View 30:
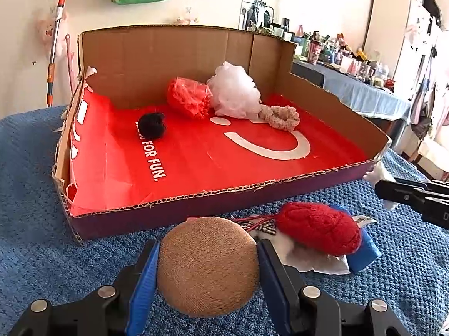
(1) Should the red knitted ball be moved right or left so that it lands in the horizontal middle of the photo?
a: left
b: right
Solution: a
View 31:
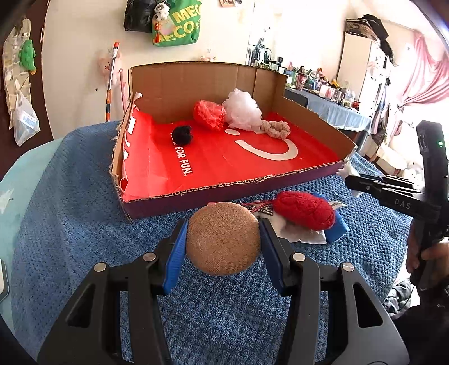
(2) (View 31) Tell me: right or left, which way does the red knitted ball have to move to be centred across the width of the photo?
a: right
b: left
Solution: b
